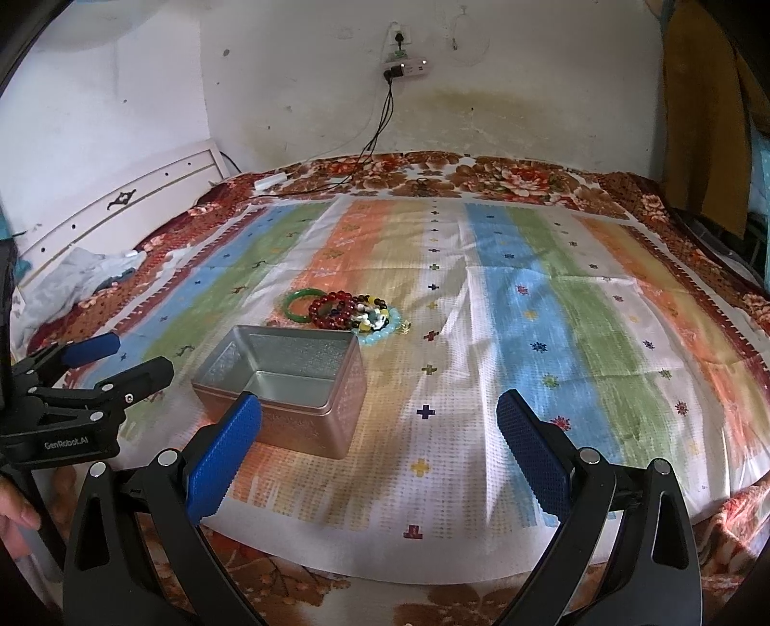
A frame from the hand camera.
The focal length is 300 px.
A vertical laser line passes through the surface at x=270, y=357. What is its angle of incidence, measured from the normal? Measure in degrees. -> 86
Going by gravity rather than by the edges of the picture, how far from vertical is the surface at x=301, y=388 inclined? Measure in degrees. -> 86
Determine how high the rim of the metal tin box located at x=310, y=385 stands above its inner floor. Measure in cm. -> 7
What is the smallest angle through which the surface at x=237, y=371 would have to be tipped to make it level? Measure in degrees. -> 87
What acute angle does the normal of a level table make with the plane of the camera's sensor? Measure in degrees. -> 37
